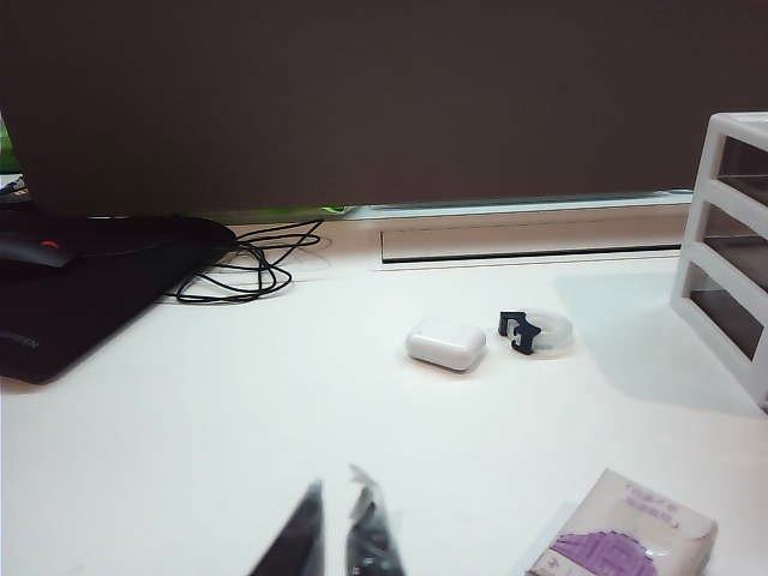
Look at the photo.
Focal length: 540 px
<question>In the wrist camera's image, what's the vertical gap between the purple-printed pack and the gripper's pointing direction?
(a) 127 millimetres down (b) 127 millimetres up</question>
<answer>a</answer>
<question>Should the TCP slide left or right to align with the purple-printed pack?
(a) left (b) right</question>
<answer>b</answer>
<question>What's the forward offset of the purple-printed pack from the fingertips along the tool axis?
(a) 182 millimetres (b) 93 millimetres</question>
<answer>b</answer>
